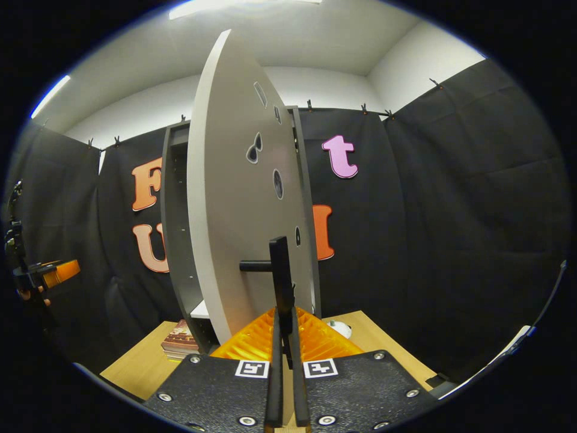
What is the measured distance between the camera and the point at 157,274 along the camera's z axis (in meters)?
0.740

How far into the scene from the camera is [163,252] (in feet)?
2.400

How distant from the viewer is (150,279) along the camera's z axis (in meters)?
0.734

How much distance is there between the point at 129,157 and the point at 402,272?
160.1cm

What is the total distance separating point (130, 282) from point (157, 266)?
267 millimetres

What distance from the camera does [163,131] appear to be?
2.518 feet

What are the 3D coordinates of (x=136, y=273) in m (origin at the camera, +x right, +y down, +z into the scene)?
(-0.792, 0.331, 0.722)

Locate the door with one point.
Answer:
(234, 210)

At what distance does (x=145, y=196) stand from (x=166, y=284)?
49.9 cm

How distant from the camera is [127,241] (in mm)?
719

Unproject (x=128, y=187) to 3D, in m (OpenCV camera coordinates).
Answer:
(-0.836, -0.181, 0.729)

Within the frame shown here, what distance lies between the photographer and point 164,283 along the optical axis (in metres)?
0.741

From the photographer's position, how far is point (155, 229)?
736 mm

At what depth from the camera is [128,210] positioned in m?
0.727

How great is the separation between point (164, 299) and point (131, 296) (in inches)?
9.33
